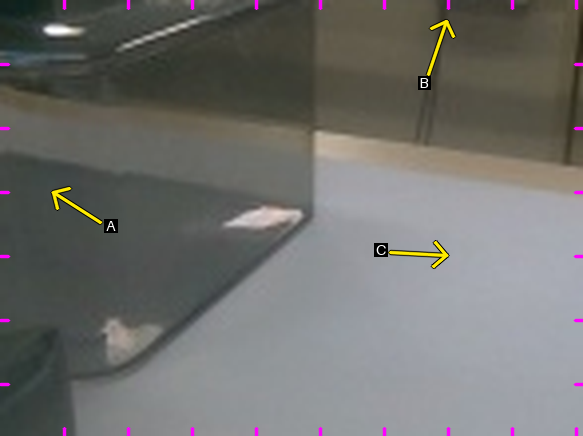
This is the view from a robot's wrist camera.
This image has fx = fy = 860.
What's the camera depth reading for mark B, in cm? Close to 150.3 centimetres.
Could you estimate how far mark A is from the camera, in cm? Estimated at 25.4 centimetres.
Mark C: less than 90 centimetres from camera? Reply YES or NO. YES
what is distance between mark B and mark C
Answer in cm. Around 122.1 centimetres, point to point.
